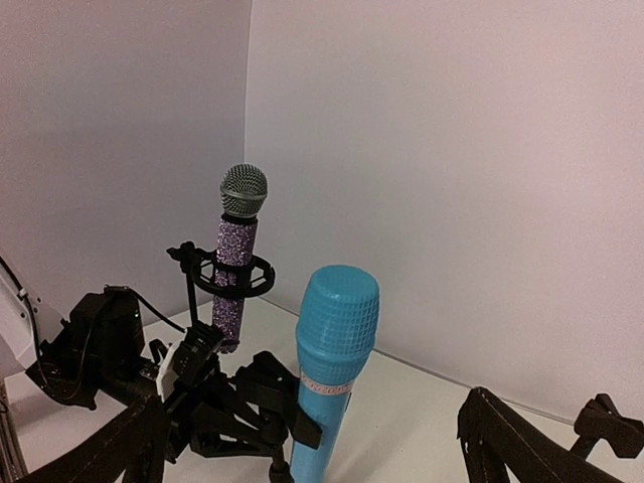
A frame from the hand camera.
depth to the spot at pixel (221,327) - 410mm
depth to the spot at pixel (19,162) - 477mm
depth to the spot at pixel (150,453) - 81mm
depth to the spot at pixel (503,132) - 512mm
